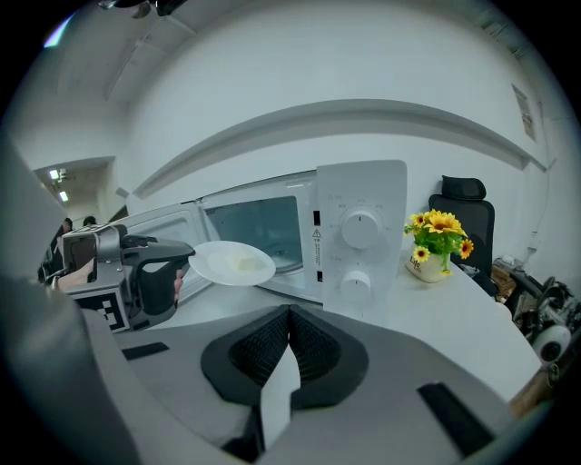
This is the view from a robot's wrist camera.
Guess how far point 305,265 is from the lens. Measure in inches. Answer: It's roughly 9.4 inches from the lens.
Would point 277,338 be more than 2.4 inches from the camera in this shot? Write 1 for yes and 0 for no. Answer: 1
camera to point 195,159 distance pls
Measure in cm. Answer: Close to 104.2 centimeters.
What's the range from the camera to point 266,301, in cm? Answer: The depth is 29.6 centimeters.
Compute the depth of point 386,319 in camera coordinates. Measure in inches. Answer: About 7.9 inches from the camera.
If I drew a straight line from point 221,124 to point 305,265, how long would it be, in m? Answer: The distance is about 1.100 meters.
